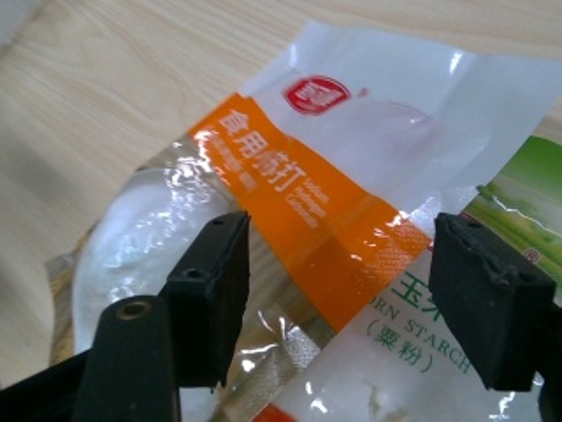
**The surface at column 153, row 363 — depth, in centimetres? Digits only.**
5.6

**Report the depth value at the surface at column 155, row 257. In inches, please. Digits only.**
6.2

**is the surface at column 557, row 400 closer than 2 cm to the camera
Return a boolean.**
False

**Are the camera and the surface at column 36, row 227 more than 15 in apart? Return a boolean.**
False

